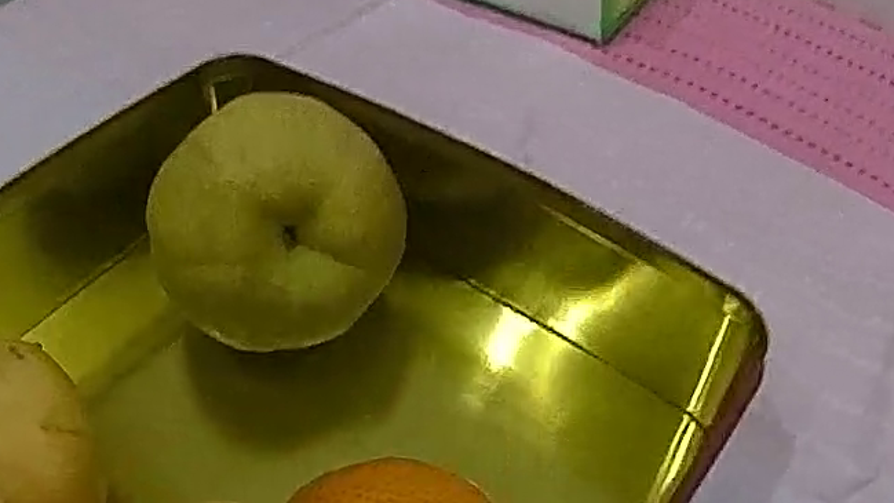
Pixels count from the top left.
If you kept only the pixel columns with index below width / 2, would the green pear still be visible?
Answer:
yes
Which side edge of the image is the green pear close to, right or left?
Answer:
left
